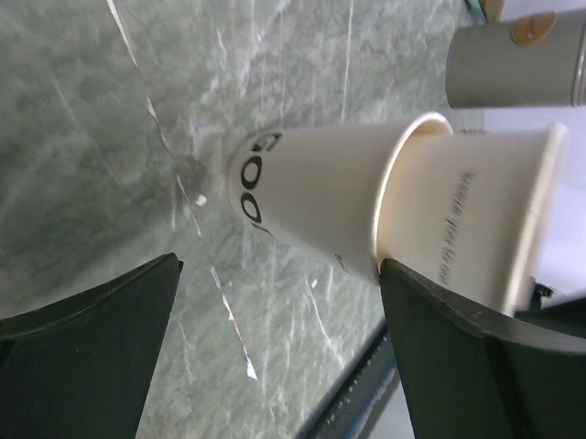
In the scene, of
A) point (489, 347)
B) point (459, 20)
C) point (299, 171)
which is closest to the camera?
point (489, 347)

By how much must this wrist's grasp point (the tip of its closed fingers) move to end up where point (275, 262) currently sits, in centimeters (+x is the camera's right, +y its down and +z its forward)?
(-0.6, 1.3, 11.7)

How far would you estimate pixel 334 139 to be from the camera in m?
0.166

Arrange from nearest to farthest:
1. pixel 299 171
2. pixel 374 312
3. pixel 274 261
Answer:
pixel 299 171 < pixel 274 261 < pixel 374 312

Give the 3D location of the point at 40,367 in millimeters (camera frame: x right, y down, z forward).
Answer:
(-49, 28, 69)

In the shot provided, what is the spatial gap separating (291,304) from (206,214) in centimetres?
11.9

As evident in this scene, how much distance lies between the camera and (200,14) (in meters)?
0.184

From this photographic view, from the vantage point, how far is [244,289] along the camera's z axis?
0.247 m

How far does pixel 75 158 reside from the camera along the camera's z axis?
0.501 feet

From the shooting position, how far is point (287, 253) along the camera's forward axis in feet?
0.903

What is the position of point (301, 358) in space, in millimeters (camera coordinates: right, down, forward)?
(9, 122, 319)

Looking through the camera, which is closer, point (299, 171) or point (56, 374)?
point (56, 374)

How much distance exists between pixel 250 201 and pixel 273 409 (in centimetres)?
19.6

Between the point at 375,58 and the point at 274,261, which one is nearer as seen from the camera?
the point at 274,261

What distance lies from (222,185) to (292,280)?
108 millimetres

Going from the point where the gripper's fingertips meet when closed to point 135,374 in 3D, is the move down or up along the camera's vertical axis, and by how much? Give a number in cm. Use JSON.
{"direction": "down", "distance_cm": 3.0}

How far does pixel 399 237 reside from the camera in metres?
0.138

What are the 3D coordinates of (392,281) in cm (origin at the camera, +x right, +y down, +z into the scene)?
(3.7, 2.2, 13.0)

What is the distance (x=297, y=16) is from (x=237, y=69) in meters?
0.067

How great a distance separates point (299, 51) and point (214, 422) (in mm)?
265

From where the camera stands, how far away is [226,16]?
0.197 metres

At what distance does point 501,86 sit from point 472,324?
446 millimetres

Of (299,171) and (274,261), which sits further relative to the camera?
(274,261)

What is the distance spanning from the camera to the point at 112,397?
3.82 inches

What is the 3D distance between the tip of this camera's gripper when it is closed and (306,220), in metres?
0.028

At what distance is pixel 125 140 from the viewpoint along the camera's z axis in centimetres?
16.7

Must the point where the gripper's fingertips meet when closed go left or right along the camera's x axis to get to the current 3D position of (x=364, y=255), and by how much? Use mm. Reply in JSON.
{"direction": "right", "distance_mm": 35}
